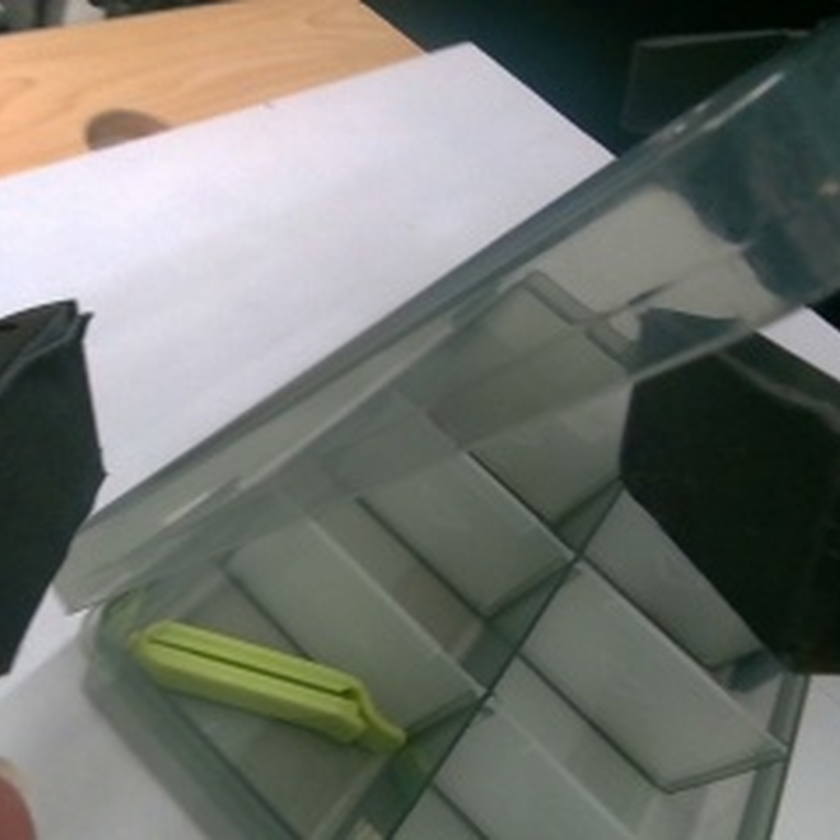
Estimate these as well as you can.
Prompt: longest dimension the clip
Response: Approximately 6.1 cm.

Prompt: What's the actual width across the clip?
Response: Approximately 1.4 cm.

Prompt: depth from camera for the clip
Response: Approximately 16.9 cm.

